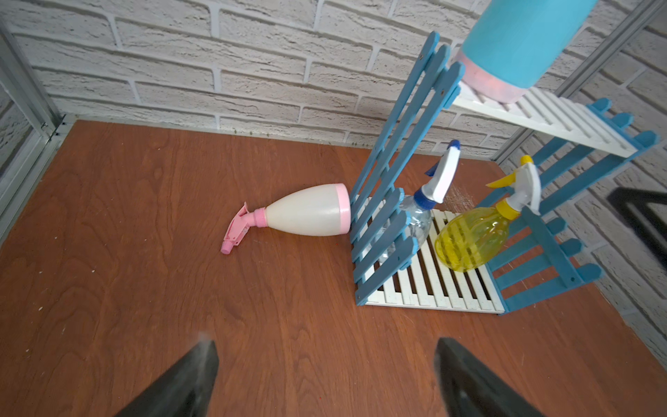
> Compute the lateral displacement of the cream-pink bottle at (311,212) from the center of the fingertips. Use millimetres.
27mm left, approximately.
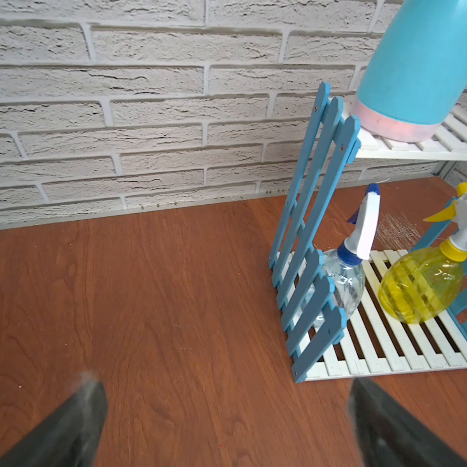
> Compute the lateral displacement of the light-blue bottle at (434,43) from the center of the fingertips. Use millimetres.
156mm right, approximately.
